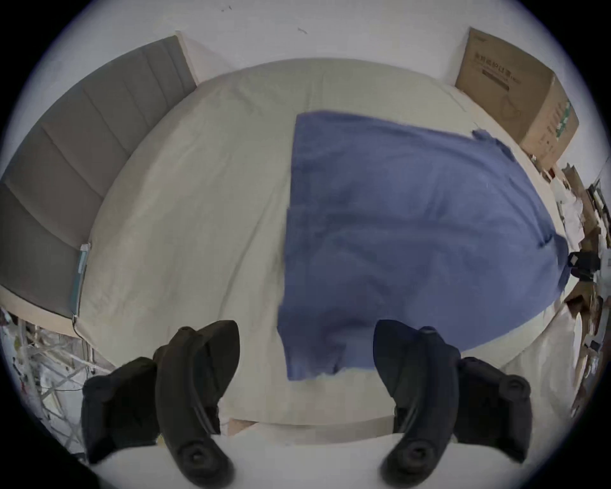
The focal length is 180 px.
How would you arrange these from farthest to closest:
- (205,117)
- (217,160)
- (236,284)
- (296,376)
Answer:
(205,117) → (217,160) → (236,284) → (296,376)

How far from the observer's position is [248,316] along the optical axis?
0.155 metres

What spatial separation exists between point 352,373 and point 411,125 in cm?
41.3

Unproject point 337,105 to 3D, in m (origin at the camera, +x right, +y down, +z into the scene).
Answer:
(0.065, -0.290, 0.299)

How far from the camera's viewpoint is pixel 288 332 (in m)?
0.150

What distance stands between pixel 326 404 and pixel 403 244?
17.5 cm

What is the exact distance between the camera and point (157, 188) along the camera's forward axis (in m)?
0.241

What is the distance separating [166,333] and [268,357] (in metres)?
0.121

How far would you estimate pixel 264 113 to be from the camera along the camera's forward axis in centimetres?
29.8

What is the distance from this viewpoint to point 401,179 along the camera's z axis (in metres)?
0.210

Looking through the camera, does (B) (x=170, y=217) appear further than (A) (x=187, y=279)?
Yes

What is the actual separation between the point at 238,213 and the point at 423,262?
213 millimetres

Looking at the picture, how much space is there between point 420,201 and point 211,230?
0.257m

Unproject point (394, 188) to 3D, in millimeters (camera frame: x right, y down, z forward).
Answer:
(111, -71, 203)

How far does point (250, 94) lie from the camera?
361 mm

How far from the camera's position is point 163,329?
14.8 cm

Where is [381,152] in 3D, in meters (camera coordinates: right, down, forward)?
(0.113, -0.138, 0.232)

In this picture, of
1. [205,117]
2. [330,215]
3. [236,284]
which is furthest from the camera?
[205,117]

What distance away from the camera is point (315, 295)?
160 millimetres

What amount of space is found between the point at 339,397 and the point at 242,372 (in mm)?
93

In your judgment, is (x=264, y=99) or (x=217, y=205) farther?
(x=264, y=99)

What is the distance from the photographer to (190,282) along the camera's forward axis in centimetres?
17.0

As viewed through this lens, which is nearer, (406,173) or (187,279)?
(187,279)
